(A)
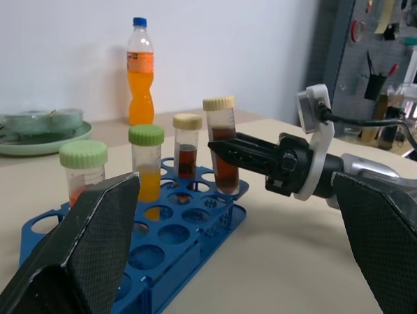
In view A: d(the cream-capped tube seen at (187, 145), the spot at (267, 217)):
140 millimeters
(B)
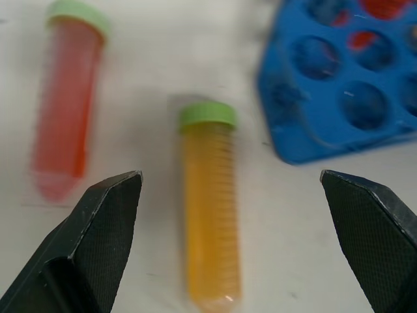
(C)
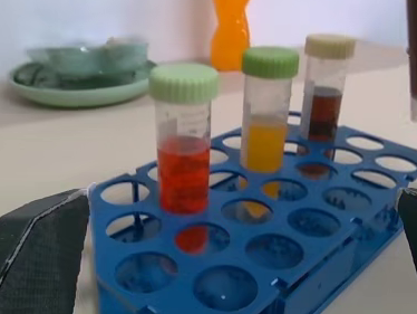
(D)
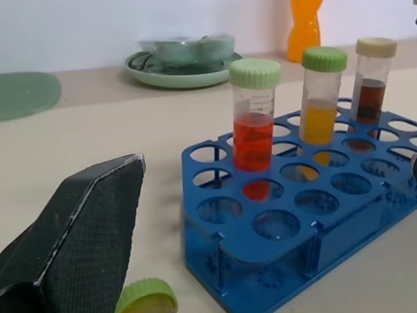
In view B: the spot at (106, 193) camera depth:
71 millimeters
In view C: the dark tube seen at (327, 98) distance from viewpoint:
318 millimeters
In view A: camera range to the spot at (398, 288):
66 millimeters
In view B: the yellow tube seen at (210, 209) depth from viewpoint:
139 millimeters
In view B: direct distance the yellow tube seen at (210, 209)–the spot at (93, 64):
107 millimeters
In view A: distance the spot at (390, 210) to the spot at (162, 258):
185 millimeters
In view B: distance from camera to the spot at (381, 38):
156 millimeters
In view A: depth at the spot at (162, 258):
219 millimeters
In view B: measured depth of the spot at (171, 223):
147 millimeters
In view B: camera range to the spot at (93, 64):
148 millimeters
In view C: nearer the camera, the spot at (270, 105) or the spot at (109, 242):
the spot at (109, 242)
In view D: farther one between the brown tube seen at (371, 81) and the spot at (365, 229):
the brown tube seen at (371, 81)
